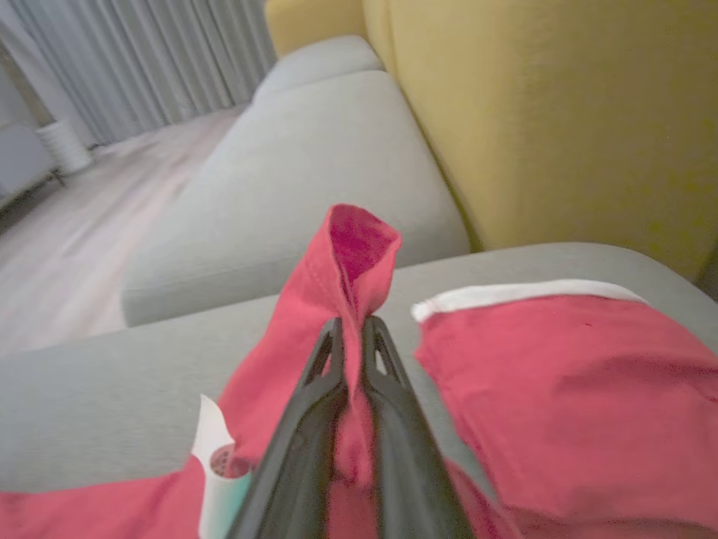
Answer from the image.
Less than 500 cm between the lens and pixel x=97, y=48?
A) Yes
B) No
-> A
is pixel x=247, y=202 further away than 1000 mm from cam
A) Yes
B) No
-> B
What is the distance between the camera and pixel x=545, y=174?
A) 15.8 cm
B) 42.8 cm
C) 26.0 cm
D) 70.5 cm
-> B
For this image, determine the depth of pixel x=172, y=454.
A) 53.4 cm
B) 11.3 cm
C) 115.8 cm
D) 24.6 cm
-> D
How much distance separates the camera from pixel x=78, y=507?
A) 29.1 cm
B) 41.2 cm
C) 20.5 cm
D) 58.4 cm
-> C
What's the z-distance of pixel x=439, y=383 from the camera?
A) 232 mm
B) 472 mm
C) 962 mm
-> A
